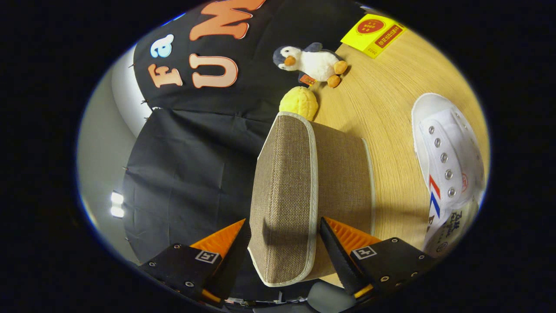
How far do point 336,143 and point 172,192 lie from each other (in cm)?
106.0

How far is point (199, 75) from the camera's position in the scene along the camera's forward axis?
0.606 m

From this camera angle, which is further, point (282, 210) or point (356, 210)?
point (356, 210)

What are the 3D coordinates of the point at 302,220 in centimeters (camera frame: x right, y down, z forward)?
(1.9, 6.7, 13.1)

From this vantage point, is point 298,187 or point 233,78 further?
point 233,78

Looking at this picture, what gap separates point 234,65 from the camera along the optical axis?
0.564 metres

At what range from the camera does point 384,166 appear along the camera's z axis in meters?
0.190

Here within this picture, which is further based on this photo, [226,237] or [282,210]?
[282,210]

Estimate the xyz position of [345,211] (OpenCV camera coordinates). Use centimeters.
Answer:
(8.3, 7.4, 16.7)

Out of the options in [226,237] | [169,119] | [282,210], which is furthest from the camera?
[169,119]

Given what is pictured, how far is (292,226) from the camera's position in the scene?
0.126 m

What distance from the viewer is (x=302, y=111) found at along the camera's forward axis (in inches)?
16.57

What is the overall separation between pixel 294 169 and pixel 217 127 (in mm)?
1025

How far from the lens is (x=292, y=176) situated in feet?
0.480

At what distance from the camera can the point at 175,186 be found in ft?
2.572

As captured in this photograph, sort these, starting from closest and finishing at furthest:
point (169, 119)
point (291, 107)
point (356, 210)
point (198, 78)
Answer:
point (356, 210) < point (291, 107) < point (198, 78) < point (169, 119)

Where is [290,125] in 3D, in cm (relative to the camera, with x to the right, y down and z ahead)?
(1.0, -5.1, 17.0)

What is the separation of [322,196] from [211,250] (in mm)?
136

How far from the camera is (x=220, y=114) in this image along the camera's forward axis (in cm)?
96.7

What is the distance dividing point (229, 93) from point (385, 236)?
1077mm

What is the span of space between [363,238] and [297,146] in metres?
0.128

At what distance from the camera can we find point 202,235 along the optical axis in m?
0.720

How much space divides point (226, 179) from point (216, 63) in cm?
84.0
